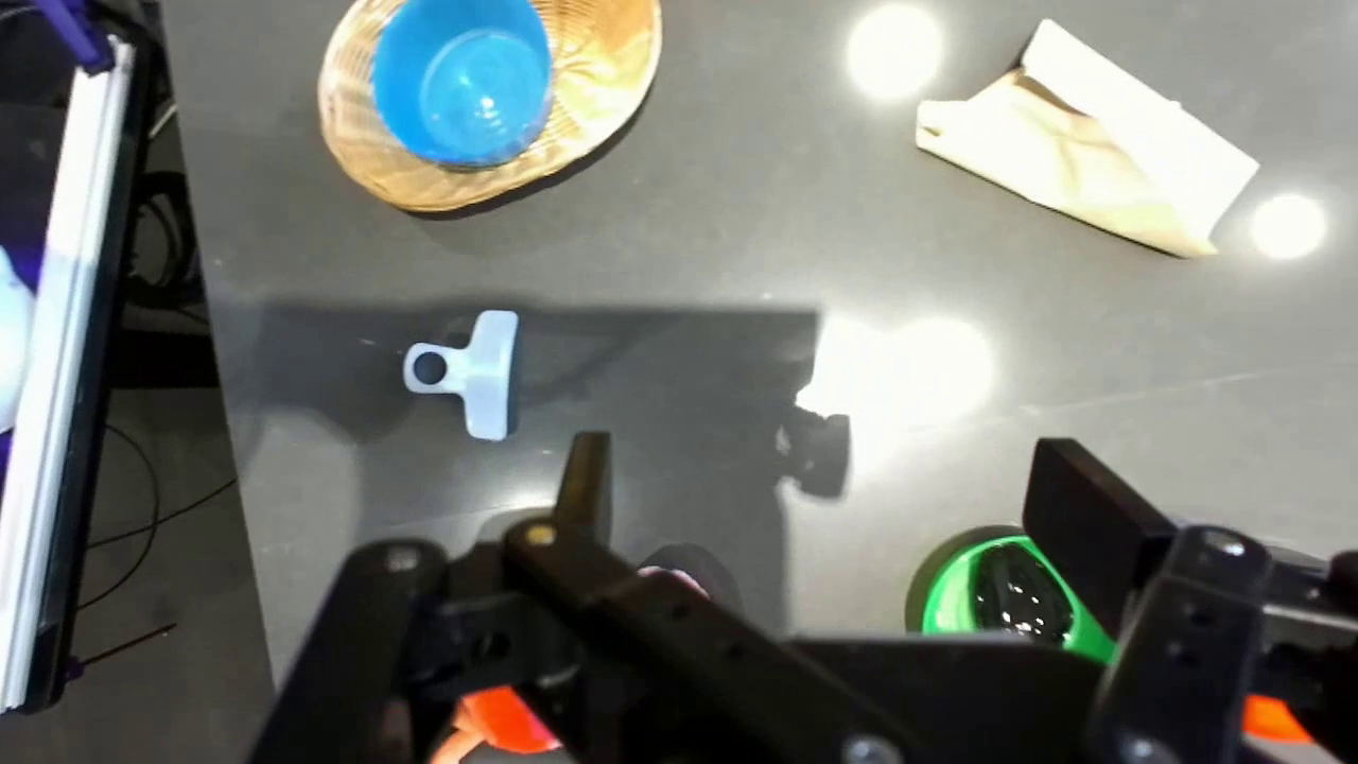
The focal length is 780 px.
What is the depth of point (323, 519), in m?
0.56
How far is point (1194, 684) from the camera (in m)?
0.08
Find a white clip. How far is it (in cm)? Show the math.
Location: (483, 372)
Edge pixels: (403, 368), (512, 377)
Apparent size = sqrt((512 - 403)**2 + (377 - 368)**2) = 109 px
Real size ~ 7.0 cm
Distance from the camera = focal length * real size / apparent size = 780 * 7.0 / 109 = 50.1 cm
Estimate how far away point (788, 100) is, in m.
0.52
